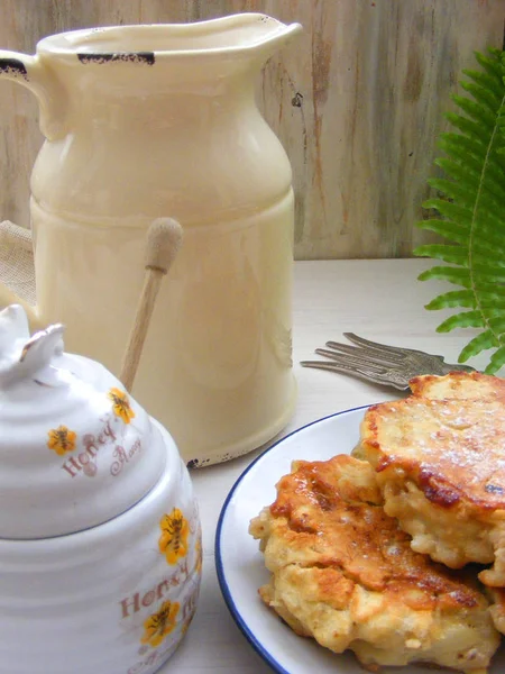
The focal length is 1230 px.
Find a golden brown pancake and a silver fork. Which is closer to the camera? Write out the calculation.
Golden brown pancake: at (366, 576), depth ≈ 44.0 cm
Silver fork: at (380, 362), depth ≈ 65.9 cm
Depths: 44.0 < 65.9
Closer: golden brown pancake
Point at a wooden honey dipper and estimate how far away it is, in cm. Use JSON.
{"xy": [148, 294], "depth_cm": 47.0}
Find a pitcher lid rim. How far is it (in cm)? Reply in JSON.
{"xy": [203, 28], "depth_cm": 57.5}
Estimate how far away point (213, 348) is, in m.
0.548
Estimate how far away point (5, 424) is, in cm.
41.2
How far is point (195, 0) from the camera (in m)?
0.729
